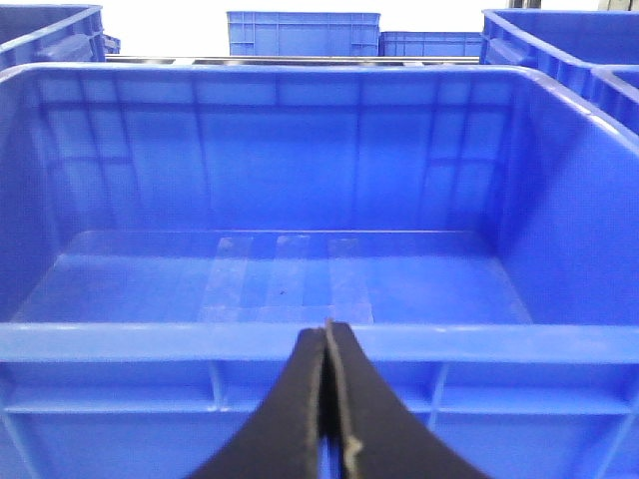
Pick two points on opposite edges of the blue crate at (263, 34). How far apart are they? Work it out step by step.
True span ≈ 43.3 cm
Opposite edges: (228, 33), (378, 35)
Span in the image = √((378 - 228)² + (35 - 33)²) = 150 px
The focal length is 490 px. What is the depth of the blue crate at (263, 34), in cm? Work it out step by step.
Distance from the camera = focal length · true span / span in the image = 490 · 43.3 / 150 = 141.4 cm
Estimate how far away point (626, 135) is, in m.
0.285
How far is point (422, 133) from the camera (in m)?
0.436
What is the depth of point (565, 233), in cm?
33.8
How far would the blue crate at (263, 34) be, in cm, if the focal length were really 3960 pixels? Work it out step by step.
Distance from the camera = focal length · true span / span in the image = 3960 · 43.3 / 150 = 1143.1 cm
